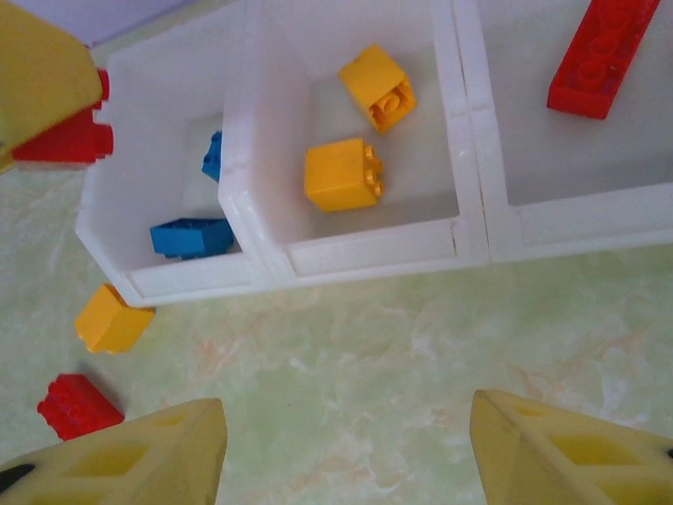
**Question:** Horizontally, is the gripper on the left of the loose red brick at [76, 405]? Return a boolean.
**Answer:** False

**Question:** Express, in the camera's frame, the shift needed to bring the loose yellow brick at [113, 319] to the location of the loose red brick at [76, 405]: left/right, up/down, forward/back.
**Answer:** 3.0 cm to the left / 6.3 cm down / 0.4 cm forward.

